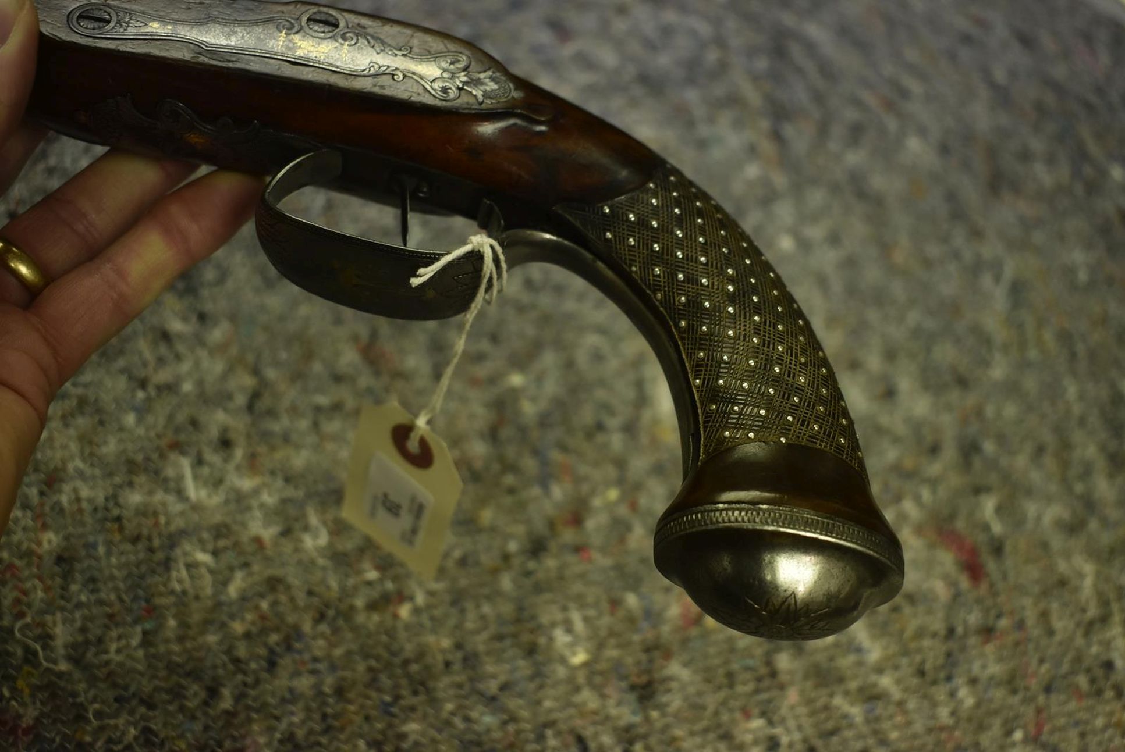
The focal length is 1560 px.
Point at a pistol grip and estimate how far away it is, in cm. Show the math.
Location: (748, 425)
Edge pixels: (654, 175), (826, 634)
Span in pixels = √((826 − 654)² + (634 − 175)²) = 490 px
True span ≈ 10.6 cm
Depth = focal length × true span ÷ span in pixels = 1560 × 10.6 ÷ 490 = 33.7 cm
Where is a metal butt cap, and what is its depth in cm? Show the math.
Location: (780, 543)
Edge pixels: (660, 518), (901, 567)
Span in pixels = √((901 − 660)² + (567 − 518)²) = 246 px
True span ≈ 5.0 cm
Depth = focal length × true span ÷ span in pixels = 1560 × 5.0 ÷ 246 = 31.7 cm
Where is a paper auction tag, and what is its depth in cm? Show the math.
Location: (401, 488)
Edge pixels: (376, 405), (428, 578)
Span in pixels = √((428 − 376)² + (578 − 405)²) = 181 px
True span ≈ 4.7 cm
Depth = focal length × true span ÷ span in pixels = 1560 × 4.7 ÷ 181 = 40.5 cm
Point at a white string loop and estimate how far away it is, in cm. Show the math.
Location: (484, 296)
Edge pixels: (417, 449), (486, 235)
Span in pixels = √((486 − 417)² + (449 − 235)²) = 225 px
True span ≈ 5.3 cm
Depth = focal length × true span ÷ span in pixels = 1560 × 5.3 ÷ 225 = 36.7 cm
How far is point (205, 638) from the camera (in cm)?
40.7
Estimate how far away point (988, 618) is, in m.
0.438
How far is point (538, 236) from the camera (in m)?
0.369
